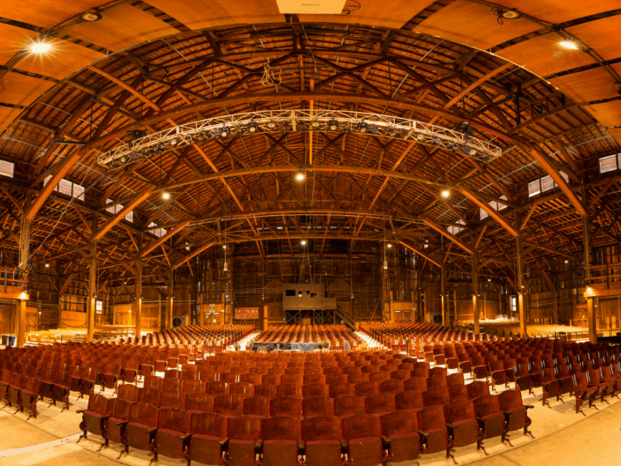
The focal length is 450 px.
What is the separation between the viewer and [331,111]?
16.8m

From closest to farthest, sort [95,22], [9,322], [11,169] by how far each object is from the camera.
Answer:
[95,22] < [11,169] < [9,322]

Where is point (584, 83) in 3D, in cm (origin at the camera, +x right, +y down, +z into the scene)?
(578, -314, 956)

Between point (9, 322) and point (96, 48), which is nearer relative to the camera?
point (96, 48)

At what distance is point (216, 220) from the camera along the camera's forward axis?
32.5 metres

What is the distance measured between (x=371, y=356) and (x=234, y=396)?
24.9 ft

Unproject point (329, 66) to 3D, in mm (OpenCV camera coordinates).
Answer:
(748, -6519, 17634)

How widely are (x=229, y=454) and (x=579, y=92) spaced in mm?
10107

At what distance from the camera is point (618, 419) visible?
8.91 m

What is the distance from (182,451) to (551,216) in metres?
25.7

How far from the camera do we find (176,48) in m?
15.5

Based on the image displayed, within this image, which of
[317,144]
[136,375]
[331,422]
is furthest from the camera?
[317,144]

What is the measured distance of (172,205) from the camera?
32086 millimetres

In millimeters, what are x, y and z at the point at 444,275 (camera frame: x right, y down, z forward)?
(11275, 3604, 38089)

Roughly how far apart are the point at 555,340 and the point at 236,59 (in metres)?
17.8

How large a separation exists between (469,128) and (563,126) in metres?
4.96

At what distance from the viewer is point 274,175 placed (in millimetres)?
30071

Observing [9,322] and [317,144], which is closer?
[317,144]

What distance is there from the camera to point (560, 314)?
134 feet

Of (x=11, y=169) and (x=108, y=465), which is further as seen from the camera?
(x=11, y=169)

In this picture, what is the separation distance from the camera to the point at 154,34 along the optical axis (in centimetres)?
894

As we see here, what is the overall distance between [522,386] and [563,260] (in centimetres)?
3444

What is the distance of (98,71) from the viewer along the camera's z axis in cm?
1413
